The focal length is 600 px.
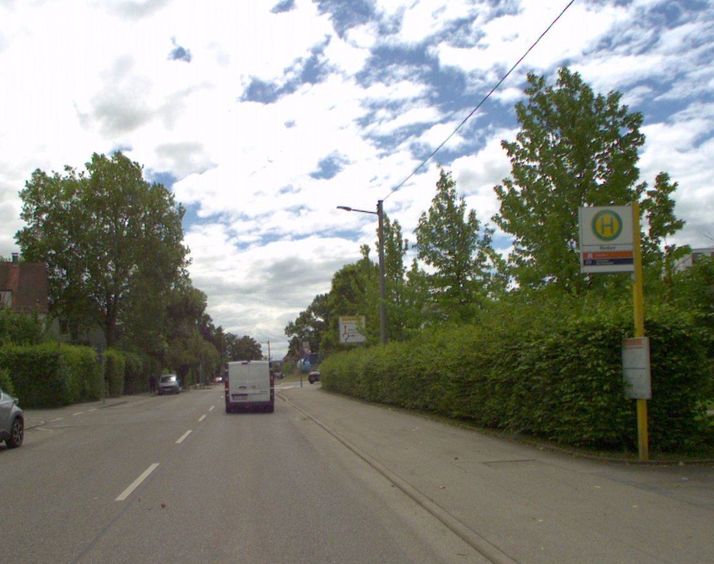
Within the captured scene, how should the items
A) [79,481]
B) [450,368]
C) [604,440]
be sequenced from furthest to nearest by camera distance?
[450,368] > [604,440] > [79,481]

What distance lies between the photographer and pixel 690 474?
778cm

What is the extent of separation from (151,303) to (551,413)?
60156 mm

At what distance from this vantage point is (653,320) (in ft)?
31.4

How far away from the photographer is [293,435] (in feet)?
43.9

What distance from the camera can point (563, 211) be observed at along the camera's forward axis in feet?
46.6

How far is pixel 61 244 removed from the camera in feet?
180

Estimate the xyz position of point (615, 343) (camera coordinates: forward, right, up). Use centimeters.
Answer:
(952, 363, -94)

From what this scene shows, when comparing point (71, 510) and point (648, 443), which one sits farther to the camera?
point (648, 443)

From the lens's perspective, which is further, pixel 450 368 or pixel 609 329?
pixel 450 368

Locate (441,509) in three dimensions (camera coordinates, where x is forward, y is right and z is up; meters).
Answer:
(6.17, 0.84, -2.30)

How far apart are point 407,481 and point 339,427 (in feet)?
23.1

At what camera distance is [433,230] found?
2239 centimetres

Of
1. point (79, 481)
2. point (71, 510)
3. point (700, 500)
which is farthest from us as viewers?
point (79, 481)

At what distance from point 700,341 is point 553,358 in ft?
6.19

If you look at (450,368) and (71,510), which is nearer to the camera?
(71,510)

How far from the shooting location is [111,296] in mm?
58445

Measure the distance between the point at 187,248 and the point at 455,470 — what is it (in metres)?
53.4

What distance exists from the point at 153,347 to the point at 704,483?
57.6 m

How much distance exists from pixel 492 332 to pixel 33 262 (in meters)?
49.1

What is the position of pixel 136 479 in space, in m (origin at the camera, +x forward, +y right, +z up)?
(7.77, -3.09, -2.70)

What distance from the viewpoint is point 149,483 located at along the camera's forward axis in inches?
296

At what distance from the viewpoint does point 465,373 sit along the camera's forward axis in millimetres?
14535
